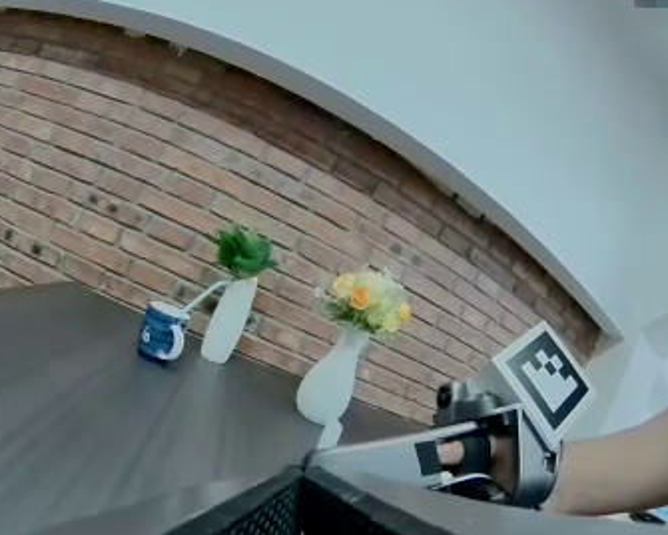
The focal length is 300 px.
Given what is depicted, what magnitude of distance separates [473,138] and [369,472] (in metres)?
0.873

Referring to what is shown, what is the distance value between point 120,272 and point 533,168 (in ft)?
3.958

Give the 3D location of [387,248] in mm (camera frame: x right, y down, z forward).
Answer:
(154, -56, 872)

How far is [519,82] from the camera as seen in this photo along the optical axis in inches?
33.29

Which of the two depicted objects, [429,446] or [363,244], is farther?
[363,244]

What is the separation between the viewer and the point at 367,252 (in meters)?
0.855

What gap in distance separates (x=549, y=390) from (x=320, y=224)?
0.706 m

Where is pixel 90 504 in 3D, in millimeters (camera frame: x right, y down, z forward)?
(-186, 175, 141)

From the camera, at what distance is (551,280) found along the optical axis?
1.077m

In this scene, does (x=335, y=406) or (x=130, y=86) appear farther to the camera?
(x=130, y=86)

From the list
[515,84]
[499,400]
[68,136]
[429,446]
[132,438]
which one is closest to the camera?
[429,446]

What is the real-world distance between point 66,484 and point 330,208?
2.564 ft

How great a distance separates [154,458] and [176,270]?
0.555 m

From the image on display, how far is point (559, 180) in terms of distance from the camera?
0.885 meters

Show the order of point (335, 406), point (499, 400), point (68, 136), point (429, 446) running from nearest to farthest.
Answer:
1. point (429, 446)
2. point (499, 400)
3. point (335, 406)
4. point (68, 136)

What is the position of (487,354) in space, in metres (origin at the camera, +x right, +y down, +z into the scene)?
(0.549, 0.290, 0.984)

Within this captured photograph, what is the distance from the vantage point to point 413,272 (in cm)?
89.7

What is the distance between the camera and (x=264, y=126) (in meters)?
0.778

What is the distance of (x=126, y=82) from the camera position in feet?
2.208

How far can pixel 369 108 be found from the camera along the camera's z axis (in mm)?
708

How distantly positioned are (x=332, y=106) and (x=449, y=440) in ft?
2.602

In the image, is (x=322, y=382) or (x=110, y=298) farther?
(x=110, y=298)

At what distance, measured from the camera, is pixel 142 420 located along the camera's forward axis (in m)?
0.281
